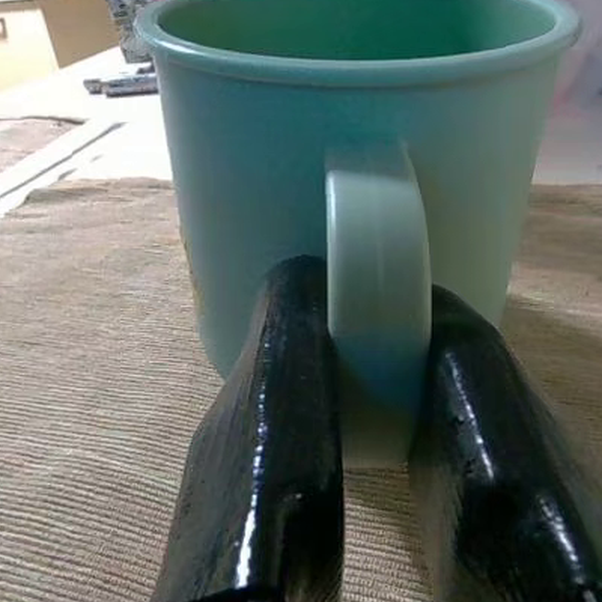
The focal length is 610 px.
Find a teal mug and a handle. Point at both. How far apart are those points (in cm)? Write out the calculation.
Teal mug: at (354, 116), depth ≈ 8.8 cm
Handle: at (378, 252), depth ≈ 7.0 cm
Gap in the image plane ≈ 2.0 cm
Depth gap = 8.8 - 7.0 = 1.8 cm
Total distance = √(gap in the image plane² + depth gap²) = √(2.0² + 1.8²) = 2.7 cm
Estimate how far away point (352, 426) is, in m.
0.07
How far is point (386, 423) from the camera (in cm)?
7.4
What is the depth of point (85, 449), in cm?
14.1
